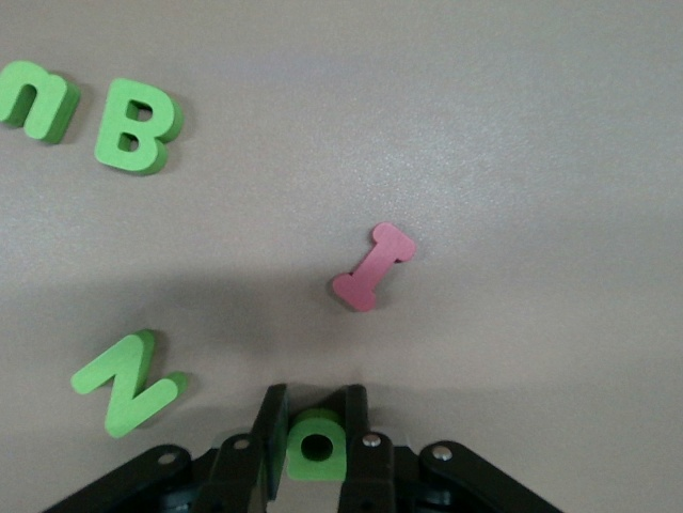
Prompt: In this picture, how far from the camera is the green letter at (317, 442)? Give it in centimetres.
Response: about 15.7 centimetres

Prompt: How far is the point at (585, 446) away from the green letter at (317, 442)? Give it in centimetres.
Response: about 10.3 centimetres

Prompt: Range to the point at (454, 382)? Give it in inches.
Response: about 6.2 inches

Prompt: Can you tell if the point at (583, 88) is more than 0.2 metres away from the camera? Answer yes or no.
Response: no

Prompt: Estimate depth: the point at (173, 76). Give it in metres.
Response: about 0.151 metres

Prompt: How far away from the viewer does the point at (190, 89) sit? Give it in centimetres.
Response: about 15.1 centimetres

